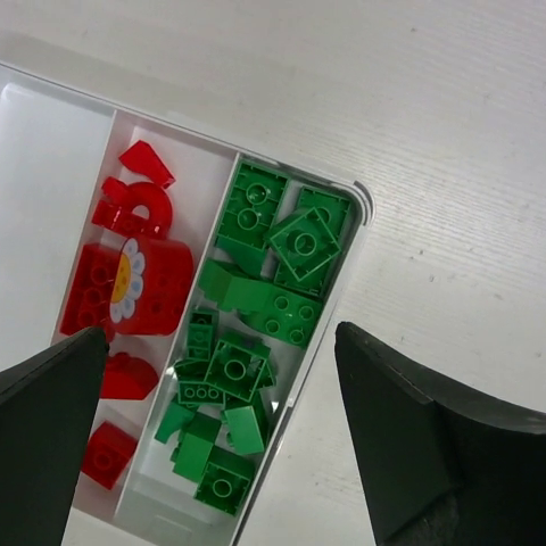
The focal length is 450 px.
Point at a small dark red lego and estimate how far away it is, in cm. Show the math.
Location: (110, 448)
Edge pixels: (91, 478), (121, 431)
Size in the image = √((121 - 91)² + (478 - 431)²) = 56 px
True size ≈ 3.9 cm
Distance from the camera = focal length · true size / size in the image = 450 · 3.9 / 56 = 31.3 cm
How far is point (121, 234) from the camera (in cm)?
28.8
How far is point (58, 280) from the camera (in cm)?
32.5
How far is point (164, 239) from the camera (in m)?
0.293
